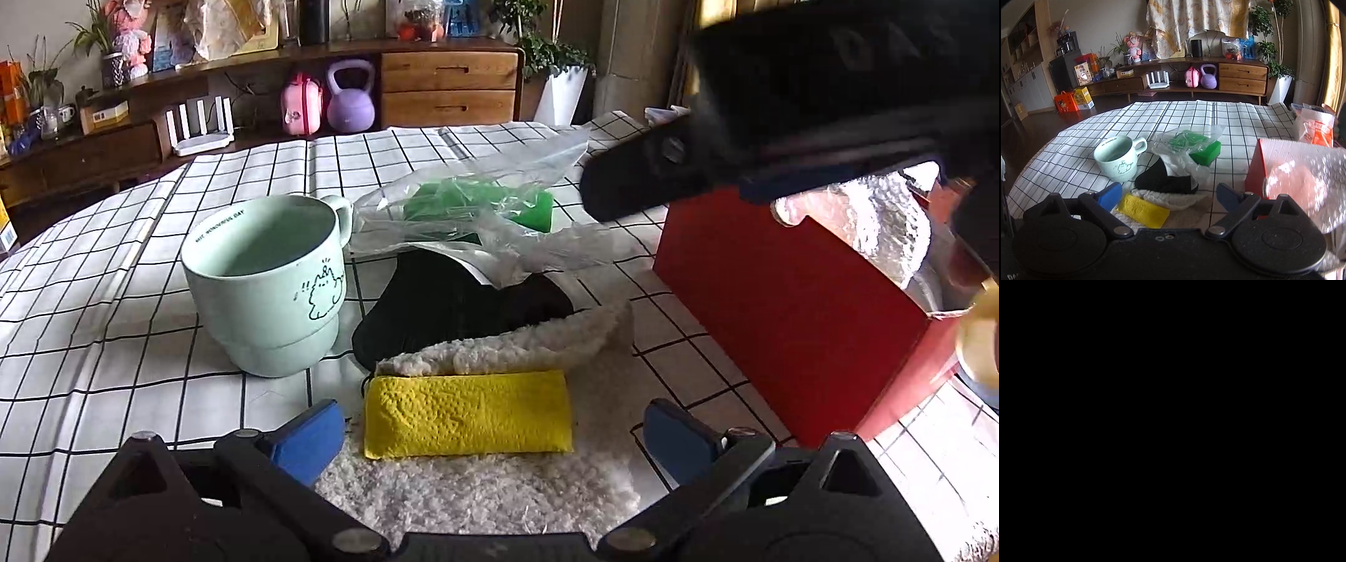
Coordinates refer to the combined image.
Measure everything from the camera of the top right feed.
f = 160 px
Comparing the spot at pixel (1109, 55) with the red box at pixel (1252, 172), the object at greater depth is the spot at pixel (1109, 55).
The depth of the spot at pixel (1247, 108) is 53 cm.
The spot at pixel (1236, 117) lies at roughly 49 cm from the camera.
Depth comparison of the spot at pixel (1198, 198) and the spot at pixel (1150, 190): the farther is the spot at pixel (1150, 190).
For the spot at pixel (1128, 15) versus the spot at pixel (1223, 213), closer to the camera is the spot at pixel (1223, 213).
